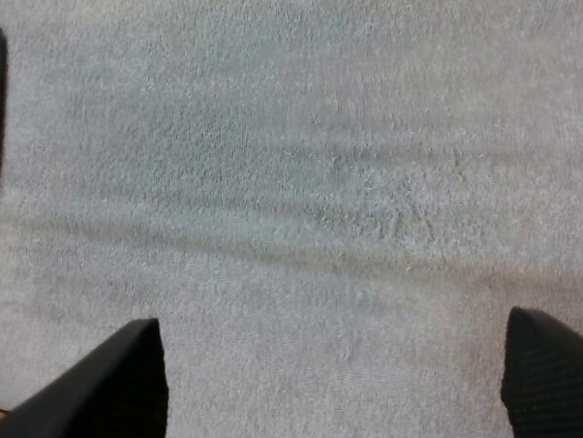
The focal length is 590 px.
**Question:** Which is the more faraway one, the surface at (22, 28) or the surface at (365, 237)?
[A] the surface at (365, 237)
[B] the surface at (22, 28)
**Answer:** [B] the surface at (22, 28)

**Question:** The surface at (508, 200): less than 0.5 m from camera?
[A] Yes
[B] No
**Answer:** [A] Yes

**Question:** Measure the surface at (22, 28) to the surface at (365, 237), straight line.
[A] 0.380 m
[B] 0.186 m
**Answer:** [A] 0.380 m

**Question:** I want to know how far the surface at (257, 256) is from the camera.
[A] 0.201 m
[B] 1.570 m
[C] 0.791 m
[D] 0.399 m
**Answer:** [D] 0.399 m

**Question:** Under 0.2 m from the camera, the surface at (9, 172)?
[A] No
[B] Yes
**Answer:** [A] No

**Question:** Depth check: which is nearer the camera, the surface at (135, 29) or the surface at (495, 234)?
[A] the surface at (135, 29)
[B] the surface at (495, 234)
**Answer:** [B] the surface at (495, 234)

